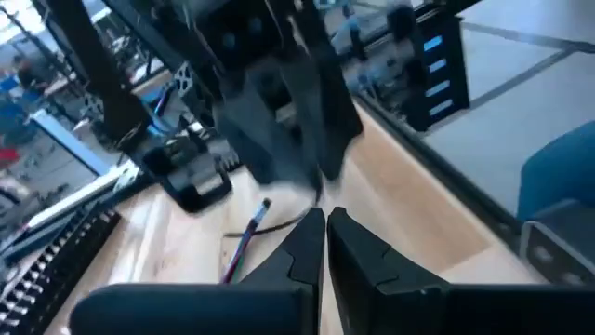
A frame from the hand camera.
(1) The surface at (272, 114) — depth?
Solution: About 15.8 centimetres.
(2) From the camera's point of view, is the surface at (277, 75) more than 30 centimetres away? Write 1 for yes and 0 for no.
Solution: 0
(3) What distance is the surface at (216, 267) from the camera at?
Solution: Depth: 32.3 centimetres.
